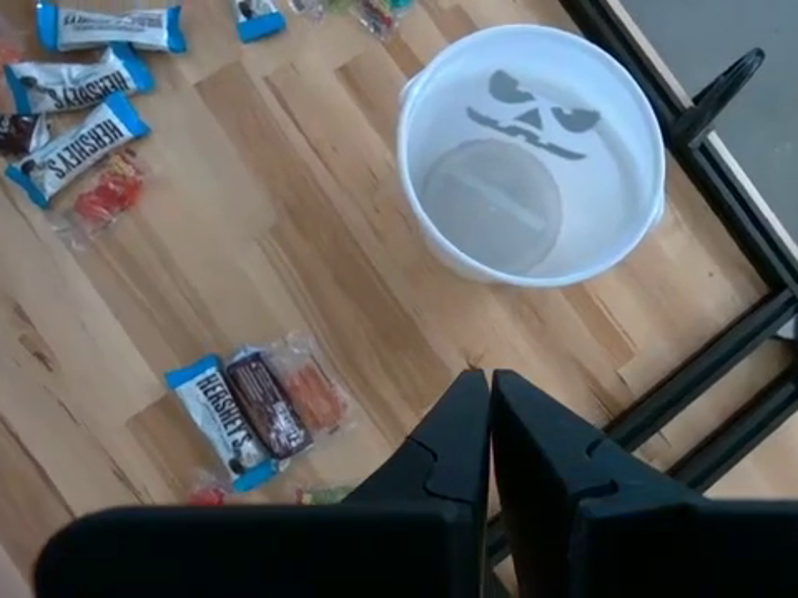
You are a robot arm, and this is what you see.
Q: Move the jaws to point at the round white plastic cup near (564, 73): how far each way? In centimetres, please.
A: Approximately 6.0 cm to the right and 6.9 cm up.
Q: How far forward until the jaws are level with the round white plastic cup near (564, 73)? In centimetres, please.
A: 25.6 cm forward.
